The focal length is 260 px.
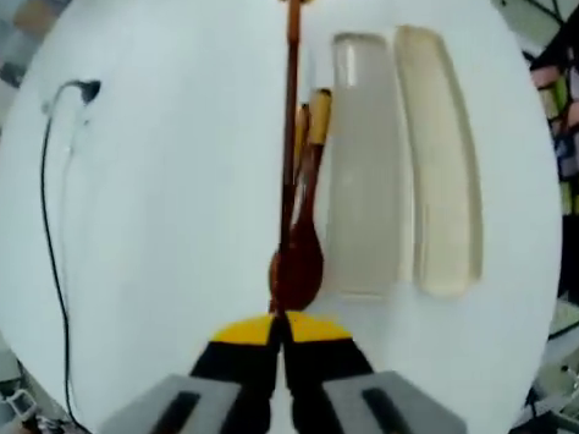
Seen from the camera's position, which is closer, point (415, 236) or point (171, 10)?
point (415, 236)

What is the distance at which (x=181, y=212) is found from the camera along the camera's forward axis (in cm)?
21.1

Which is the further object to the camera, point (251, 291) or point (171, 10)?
point (171, 10)

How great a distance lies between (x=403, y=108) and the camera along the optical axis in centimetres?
19.3

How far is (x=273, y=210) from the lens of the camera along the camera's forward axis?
199mm

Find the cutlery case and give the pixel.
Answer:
(403, 168)

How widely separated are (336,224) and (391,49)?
185 mm

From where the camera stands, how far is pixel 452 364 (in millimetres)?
160

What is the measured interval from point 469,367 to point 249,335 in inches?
8.30

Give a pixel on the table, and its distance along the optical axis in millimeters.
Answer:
[164, 154], 221 millimeters

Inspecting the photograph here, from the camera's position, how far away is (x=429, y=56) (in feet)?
0.63

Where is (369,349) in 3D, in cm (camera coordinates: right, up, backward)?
(6.3, -10.4, -17.5)

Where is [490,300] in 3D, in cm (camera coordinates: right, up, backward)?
(17.4, -7.5, -16.2)

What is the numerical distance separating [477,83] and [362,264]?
0.22m

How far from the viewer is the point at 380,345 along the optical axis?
6.85 inches

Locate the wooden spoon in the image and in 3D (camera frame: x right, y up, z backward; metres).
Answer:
[301,247], at (0.008, -0.022, -0.182)

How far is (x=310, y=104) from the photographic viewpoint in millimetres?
201

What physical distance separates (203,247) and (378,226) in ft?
0.46

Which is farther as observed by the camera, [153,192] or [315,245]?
[153,192]

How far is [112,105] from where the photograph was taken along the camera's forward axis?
9.68 inches
